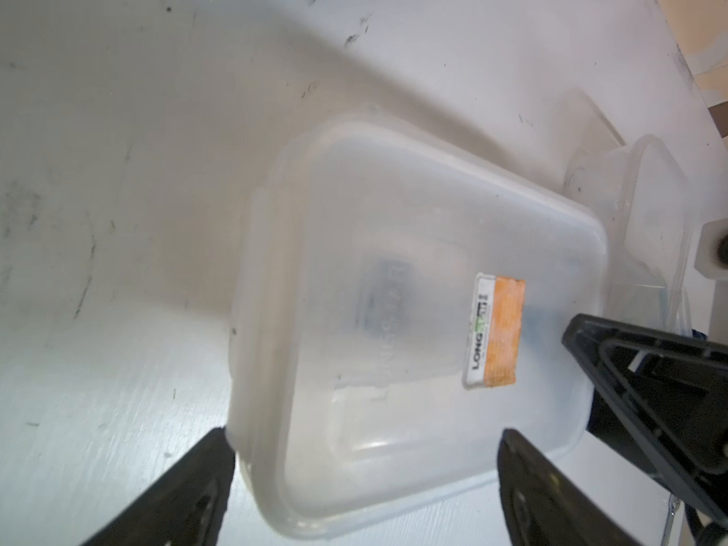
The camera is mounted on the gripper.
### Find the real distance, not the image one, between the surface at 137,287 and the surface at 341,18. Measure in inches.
About 6.2 in.

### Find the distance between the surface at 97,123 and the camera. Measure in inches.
Around 4.6 in.

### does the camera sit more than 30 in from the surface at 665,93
No

